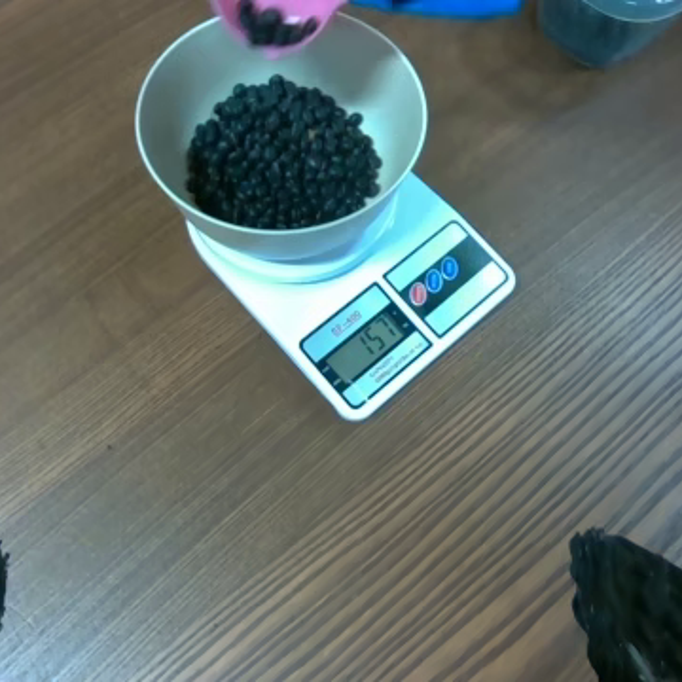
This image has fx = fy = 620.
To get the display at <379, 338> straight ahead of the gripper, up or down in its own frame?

down

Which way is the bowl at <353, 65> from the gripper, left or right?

right

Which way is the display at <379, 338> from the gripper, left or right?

right

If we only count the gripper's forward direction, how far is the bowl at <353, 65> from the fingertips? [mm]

363 mm

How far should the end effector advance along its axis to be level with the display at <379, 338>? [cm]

28.1 cm

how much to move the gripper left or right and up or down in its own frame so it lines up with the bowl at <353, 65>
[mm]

right by 32 mm; up by 59 mm

